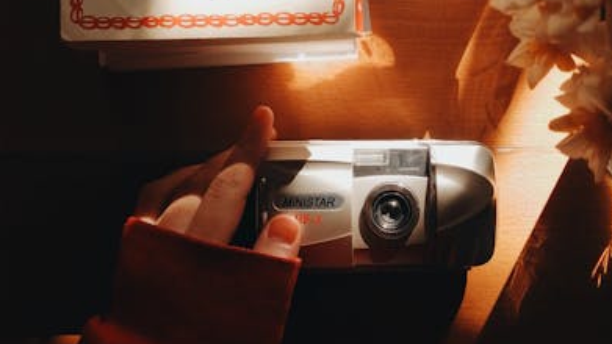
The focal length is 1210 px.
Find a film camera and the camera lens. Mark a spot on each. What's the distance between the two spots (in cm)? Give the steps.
Film camera: at (382, 202), depth: about 57.0 cm
Camera lens: at (390, 213), depth: about 57.1 cm
Offset across the image: about 0.6 cm
Depth offset = 57.1 - 57.0 = 0.1 cm
Distance = sqrt(offset across the image^2 + depth offset^2) = sqrt(0.6^2 + 0.1^2) = 0.6 cm
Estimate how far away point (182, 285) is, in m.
0.561
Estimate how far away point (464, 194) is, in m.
0.572
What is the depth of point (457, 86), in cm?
61.1
